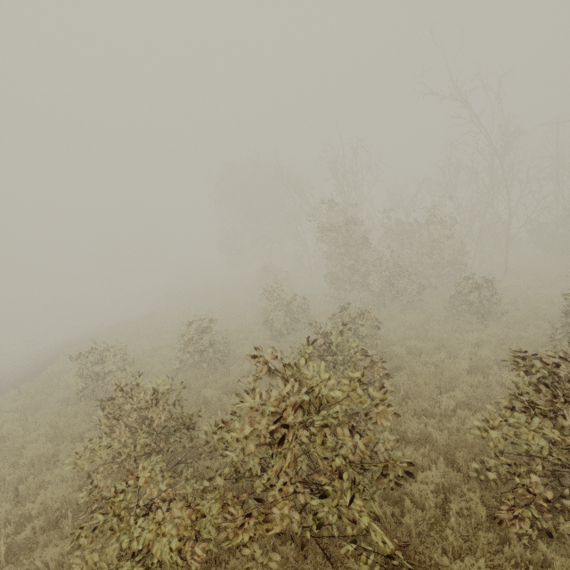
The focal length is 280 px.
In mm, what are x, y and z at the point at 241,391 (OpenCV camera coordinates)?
(-1320, 3253, 8711)

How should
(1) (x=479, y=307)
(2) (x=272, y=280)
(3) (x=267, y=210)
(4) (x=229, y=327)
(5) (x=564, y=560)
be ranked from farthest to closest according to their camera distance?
(3) (x=267, y=210)
(2) (x=272, y=280)
(4) (x=229, y=327)
(1) (x=479, y=307)
(5) (x=564, y=560)

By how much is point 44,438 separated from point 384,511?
851 cm

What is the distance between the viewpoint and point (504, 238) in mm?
27438

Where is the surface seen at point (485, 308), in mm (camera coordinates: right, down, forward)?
(8693, 1022, 12336)

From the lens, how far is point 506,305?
42.4 feet

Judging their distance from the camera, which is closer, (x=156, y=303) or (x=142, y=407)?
(x=142, y=407)

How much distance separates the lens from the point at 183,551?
11.6ft

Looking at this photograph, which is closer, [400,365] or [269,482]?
[269,482]

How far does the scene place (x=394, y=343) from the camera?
35.1ft

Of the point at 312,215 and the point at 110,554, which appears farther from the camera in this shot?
the point at 312,215

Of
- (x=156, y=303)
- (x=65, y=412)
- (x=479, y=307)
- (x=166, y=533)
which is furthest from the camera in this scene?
(x=156, y=303)

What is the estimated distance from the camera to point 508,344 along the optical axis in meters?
9.88

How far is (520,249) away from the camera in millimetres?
27609

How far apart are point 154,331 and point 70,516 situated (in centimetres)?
1278

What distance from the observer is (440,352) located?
10.4 metres

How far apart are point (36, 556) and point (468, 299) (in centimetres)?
1445

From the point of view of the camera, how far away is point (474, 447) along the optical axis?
17.8ft

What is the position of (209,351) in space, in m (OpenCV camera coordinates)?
(-2.83, 2.50, 10.73)
